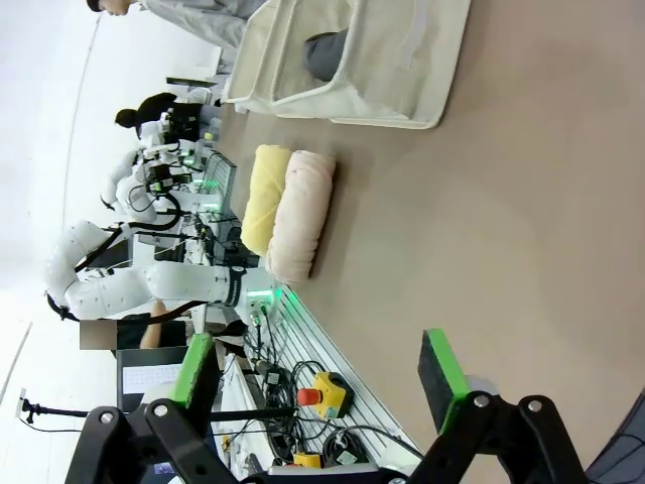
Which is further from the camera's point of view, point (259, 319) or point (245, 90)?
point (259, 319)

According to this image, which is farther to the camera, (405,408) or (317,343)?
(317,343)

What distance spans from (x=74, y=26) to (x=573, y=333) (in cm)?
503.7

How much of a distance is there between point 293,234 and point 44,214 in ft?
15.352

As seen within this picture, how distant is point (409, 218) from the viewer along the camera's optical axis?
1.359 ft

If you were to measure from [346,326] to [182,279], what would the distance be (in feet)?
2.095

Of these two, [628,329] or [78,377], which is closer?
[628,329]

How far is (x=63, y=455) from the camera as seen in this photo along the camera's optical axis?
90.04 inches

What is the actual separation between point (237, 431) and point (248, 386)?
7.28 inches

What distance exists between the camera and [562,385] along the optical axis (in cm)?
22.7

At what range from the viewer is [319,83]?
1.861ft

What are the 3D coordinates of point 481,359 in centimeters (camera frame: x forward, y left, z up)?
(30.4, -14.5, -10.1)

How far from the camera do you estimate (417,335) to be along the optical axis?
1.248ft

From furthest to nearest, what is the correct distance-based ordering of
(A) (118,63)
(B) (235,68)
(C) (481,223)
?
(A) (118,63)
(B) (235,68)
(C) (481,223)

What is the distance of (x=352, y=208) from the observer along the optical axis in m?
0.526

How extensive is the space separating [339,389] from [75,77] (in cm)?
464.0

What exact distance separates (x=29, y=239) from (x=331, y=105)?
4.976 m

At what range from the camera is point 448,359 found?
0.371 ft

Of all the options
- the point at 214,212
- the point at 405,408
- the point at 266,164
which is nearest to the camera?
the point at 405,408

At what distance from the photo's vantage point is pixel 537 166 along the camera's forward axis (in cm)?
26.9

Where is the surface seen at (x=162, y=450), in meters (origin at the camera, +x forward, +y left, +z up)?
(0.084, 0.045, -0.056)

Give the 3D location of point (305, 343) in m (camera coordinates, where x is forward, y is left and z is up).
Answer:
(0.913, 0.044, -0.240)

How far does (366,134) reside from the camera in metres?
0.512
